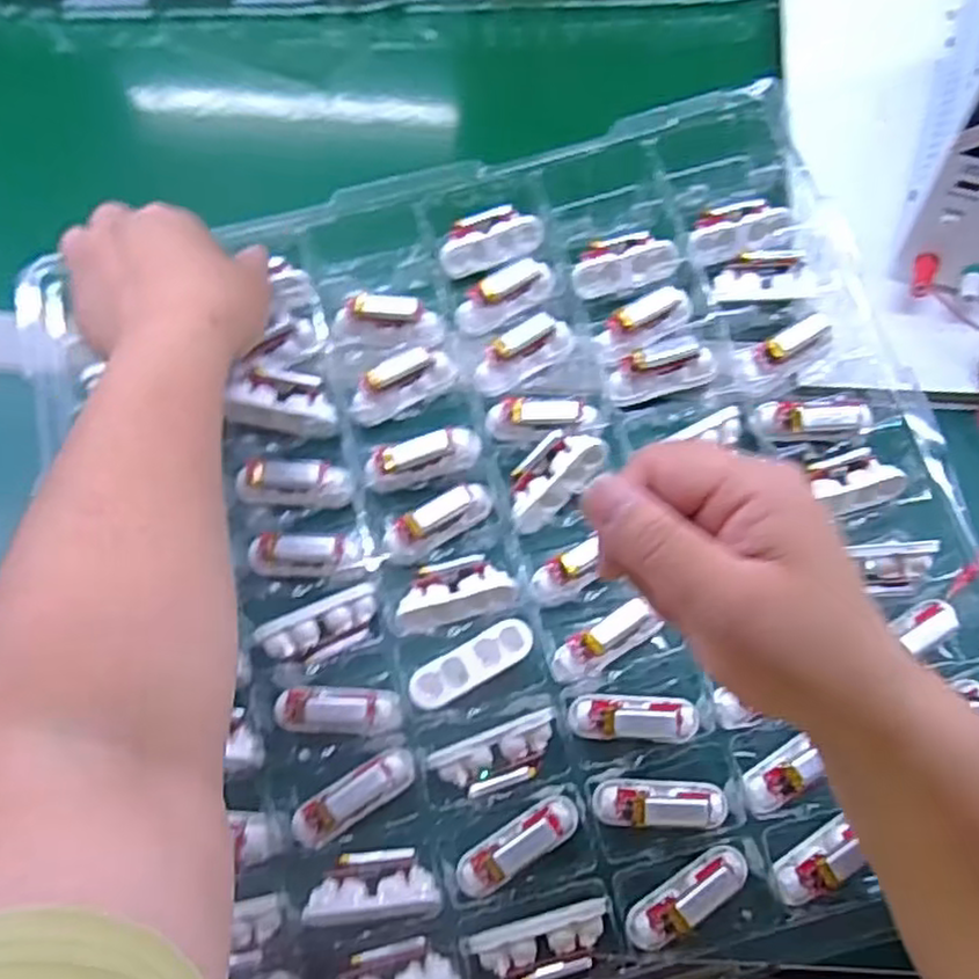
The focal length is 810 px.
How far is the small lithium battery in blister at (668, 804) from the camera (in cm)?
37.9
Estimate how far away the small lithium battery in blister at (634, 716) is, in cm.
39.3
